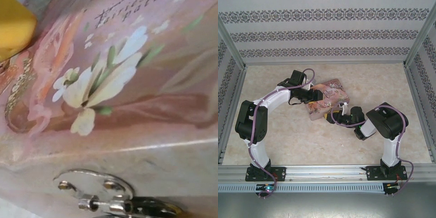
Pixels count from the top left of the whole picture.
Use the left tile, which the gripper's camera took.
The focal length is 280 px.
Operator: Find the depth of the pink box near 171,83. Reply in plain English.
Robot: The scene depth at the pink box near 171,83 is 5.3 centimeters.
Operator: What's the distance from my viewpoint to the point at 1,189? Reply in plain English.
Robot: From the lens, the point at 1,189 is about 10.7 centimeters away.
Operator: The pink box near 171,83 to the padlock near 150,211, how far? Reply in plain English.
Robot: The distance of the pink box near 171,83 from the padlock near 150,211 is about 3.4 centimeters.
